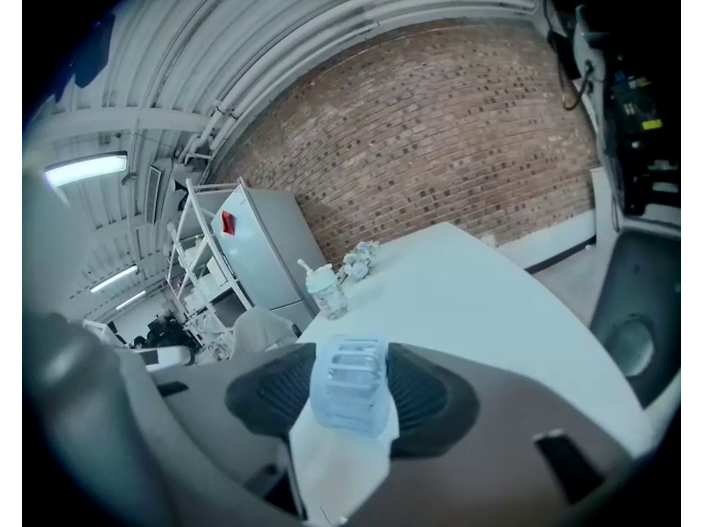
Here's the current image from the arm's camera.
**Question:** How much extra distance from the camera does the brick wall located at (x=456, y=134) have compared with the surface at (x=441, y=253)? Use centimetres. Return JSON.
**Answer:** {"result_cm": 27.5}

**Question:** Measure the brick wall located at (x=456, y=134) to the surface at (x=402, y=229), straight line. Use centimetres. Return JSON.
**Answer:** {"result_cm": 86.5}

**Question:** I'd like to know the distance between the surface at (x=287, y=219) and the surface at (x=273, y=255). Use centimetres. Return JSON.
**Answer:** {"result_cm": 36.2}

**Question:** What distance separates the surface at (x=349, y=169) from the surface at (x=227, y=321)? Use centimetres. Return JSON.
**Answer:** {"result_cm": 212.1}

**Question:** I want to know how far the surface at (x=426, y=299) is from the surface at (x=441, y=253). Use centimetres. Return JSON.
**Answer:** {"result_cm": 27.7}

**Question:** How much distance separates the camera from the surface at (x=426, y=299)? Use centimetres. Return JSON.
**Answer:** {"result_cm": 36.1}

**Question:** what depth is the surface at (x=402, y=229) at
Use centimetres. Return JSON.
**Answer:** {"result_cm": 121.5}

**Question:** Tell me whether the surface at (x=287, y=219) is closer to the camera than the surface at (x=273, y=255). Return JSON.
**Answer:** {"result": false}

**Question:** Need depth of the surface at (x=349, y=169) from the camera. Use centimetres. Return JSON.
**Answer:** {"result_cm": 116.2}

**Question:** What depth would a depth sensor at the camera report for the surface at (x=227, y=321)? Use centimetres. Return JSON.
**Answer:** {"result_cm": 154.3}

